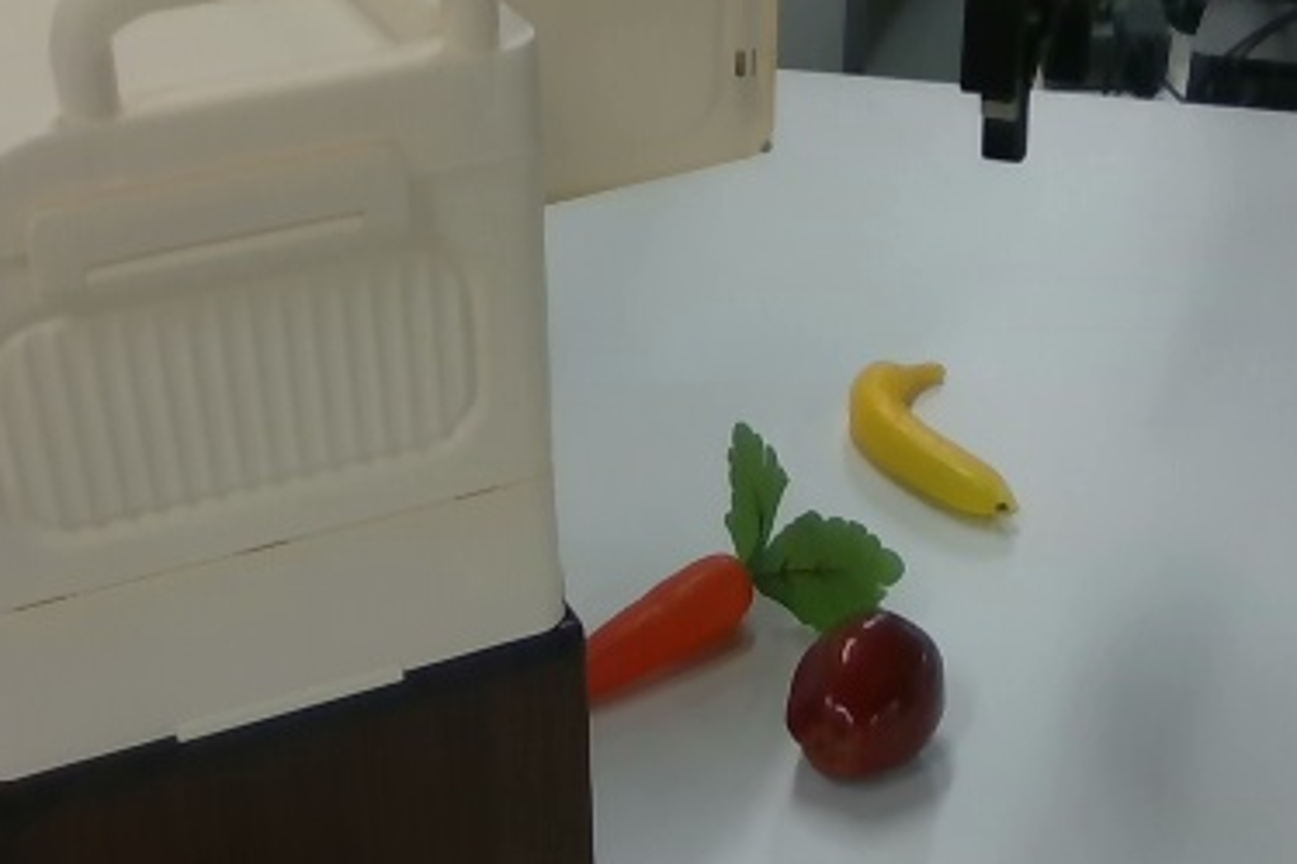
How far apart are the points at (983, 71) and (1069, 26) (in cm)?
11.4
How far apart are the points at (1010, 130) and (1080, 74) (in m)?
0.100
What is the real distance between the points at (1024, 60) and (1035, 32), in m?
0.014
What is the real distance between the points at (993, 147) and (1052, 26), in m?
0.064
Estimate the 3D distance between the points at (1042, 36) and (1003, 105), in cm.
3.7
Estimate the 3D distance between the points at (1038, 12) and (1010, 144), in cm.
6.3
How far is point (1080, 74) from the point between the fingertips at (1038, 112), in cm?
4.3
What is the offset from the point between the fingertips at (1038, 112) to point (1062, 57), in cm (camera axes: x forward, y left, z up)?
2.1, -1.7, 3.4
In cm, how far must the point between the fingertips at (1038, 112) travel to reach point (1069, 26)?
5.1
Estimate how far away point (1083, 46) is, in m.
1.104
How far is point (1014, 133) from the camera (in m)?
1.047
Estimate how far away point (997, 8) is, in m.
0.992
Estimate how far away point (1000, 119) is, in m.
1.041
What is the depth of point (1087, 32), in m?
1.099
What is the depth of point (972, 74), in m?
1.014
